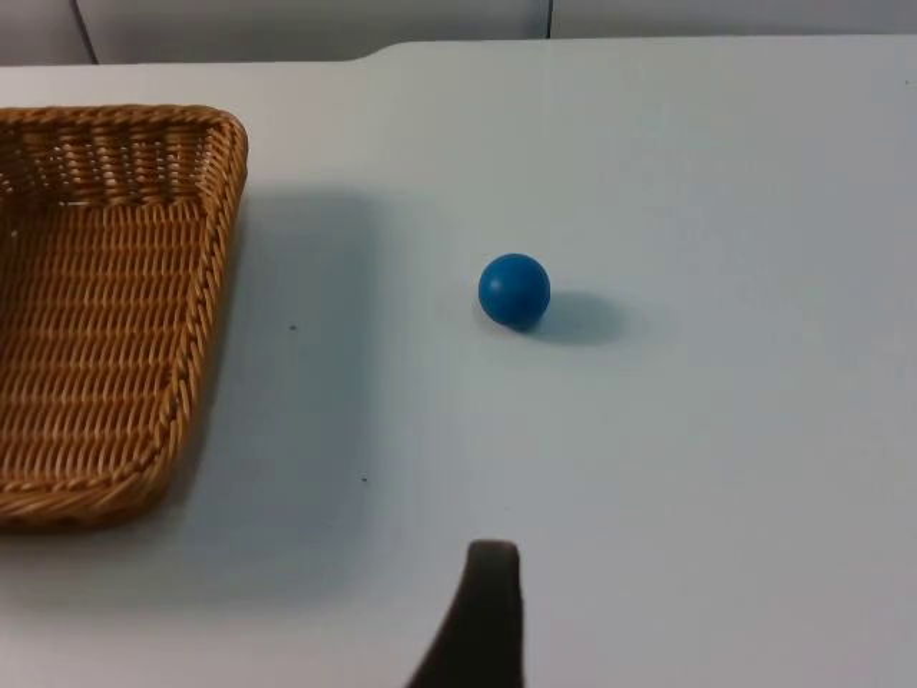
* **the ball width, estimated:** 4.3 cm.
